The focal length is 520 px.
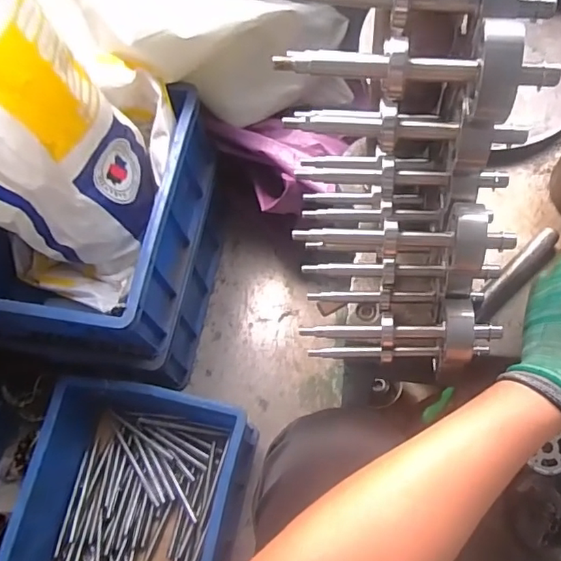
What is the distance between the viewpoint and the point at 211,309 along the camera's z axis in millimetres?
1012

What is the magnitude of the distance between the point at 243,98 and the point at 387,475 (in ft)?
2.344

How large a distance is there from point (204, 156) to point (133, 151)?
127 mm

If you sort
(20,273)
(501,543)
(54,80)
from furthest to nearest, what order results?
(20,273) → (501,543) → (54,80)

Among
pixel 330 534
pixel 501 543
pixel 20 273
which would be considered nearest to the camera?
pixel 330 534

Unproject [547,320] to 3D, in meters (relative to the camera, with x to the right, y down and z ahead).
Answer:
(0.215, 0.032, 0.390)

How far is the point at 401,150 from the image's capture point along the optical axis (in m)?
0.496

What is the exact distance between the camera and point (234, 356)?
957 mm

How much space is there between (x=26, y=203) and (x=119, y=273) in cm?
17.1

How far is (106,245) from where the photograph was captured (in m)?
0.825

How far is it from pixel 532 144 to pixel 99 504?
0.826 m

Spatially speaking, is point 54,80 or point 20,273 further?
point 20,273

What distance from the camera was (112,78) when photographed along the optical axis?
0.863 metres

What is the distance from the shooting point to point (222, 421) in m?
0.787

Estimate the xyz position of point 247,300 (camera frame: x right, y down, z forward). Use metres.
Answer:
(-0.060, 0.043, 1.008)

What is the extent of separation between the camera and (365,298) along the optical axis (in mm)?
490

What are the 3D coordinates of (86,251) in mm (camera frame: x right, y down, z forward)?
(-284, -37, 831)

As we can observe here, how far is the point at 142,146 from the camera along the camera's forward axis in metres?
0.840

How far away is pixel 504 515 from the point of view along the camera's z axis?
0.767 m

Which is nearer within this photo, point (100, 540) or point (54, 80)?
point (54, 80)

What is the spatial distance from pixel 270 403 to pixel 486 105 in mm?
712

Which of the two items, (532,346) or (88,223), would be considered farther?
(88,223)

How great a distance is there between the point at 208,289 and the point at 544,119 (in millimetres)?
656
